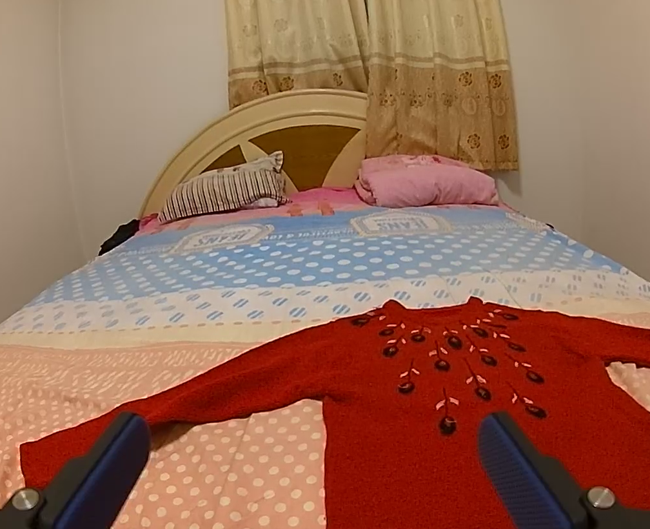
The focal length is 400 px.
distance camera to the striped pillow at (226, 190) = 6 ft
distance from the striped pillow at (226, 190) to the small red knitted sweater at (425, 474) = 5 ft
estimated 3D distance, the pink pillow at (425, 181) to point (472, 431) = 4 ft
